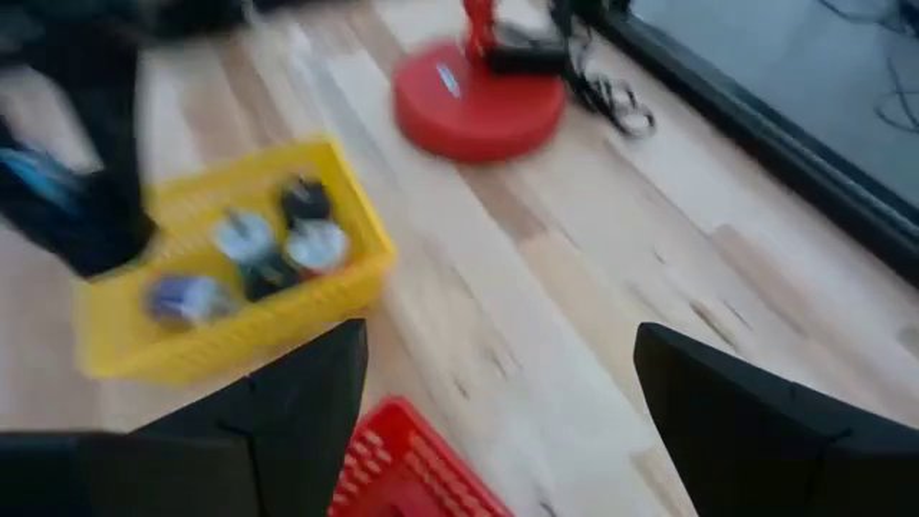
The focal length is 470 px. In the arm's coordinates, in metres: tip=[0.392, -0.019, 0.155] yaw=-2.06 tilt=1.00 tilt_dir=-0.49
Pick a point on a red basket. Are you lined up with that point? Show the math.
Red basket: pixel (407, 478)
Going straight down, the gripper lands at: (477, 486)
Offset right in the picture ≈ -0.033 m
Offset up in the picture ≈ -0.004 m
Picture right, in the arm's axes = (cos(yaw), sin(yaw)) = (cos(-2.06), sin(-2.06)) = (-0.470, -0.883)
Picture up, in the arm's axes = (-sin(yaw), cos(yaw)) = (0.883, -0.470)
Move = offset right · picture right + offset up · picture up = -0.033 · (-0.470, -0.883) + (-0.004) · (0.883, -0.470) = (0.012, 0.031) m
Goal = tip + move = (0.392, -0.019) + (0.012, 0.031) = (0.404, 0.012) m
Length of the move = √(0.012² + 0.031²) = 0.033 m
Lined up (within 0.02 m)? 0.033 ≥ 0.02, so no
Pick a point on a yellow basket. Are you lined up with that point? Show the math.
Yellow basket: pixel (164, 364)
Going straight down, the gripper lands at: (477, 486)
Offset right in the picture ≈ -0.155 m
Offset up in the picture ≈ 0.045 m
Picture right, in the arm's axes = (cos(yaw), sin(yaw)) = (cos(-2.06), sin(-2.06)) = (-0.470, -0.883)
Picture up, in the arm's axes = (-sin(yaw), cos(yaw)) = (0.883, -0.470)
Move = offset right · picture right + offset up · picture up = -0.155 · (-0.470, -0.883) + 0.045 · (0.883, -0.470) = (0.113, 0.116) m
Goal = tip + move = (0.392, -0.019) + (0.113, 0.116) = (0.505, 0.097) m
Length of the move = √(0.113² + 0.116²) = 0.162 m
Lined up (within 0.02 m)? 0.162 ≥ 0.02, so no
